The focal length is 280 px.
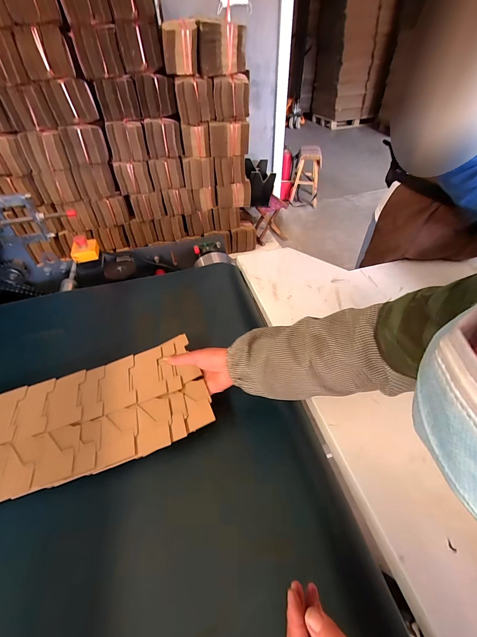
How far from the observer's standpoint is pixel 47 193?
1785 mm

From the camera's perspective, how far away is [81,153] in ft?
5.563

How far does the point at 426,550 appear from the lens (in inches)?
15.53

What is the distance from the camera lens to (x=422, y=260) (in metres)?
0.877

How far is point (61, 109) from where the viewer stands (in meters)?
1.547

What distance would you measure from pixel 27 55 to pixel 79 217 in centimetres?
83.4

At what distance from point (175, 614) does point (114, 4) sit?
2.142 m

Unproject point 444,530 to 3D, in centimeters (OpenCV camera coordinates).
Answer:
(30.1, 31.0, 40.5)

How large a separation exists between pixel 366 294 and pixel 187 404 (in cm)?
58.1

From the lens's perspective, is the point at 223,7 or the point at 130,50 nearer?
the point at 130,50

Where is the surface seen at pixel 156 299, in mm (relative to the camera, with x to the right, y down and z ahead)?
(-246, -55, 829)

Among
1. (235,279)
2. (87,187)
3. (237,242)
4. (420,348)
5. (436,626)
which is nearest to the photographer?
(420,348)

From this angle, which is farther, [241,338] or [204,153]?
[204,153]

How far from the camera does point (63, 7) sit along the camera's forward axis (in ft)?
4.282

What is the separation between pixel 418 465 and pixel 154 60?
2.173 m

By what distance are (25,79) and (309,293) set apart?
1.826 metres

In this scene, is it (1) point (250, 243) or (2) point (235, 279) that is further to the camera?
(1) point (250, 243)

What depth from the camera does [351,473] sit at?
1.580 feet

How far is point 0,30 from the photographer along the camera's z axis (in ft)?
4.163

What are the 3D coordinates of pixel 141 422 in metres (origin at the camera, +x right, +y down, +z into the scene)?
(-0.171, 0.183, 0.485)

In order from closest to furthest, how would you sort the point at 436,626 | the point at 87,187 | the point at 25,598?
the point at 436,626 → the point at 25,598 → the point at 87,187

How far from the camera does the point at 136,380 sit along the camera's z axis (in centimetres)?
54.3

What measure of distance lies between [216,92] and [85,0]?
0.742 metres
